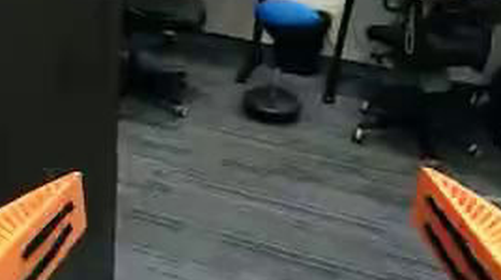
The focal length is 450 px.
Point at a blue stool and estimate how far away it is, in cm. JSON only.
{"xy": [290, 25], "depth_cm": 207.5}
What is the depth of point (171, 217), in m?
1.565
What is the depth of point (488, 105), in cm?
272.0
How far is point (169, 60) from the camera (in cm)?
295.6
